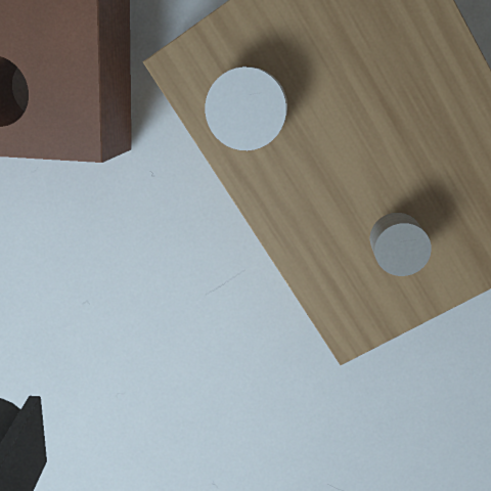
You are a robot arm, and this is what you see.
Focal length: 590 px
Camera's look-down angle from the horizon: 73°
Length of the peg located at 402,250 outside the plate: 1.8 cm
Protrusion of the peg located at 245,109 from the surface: 1.6 cm
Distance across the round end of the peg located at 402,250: 2.1 cm
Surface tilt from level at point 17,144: 0°
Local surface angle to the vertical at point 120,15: 0°
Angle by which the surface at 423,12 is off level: 0°
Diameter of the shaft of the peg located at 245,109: 3.1 cm
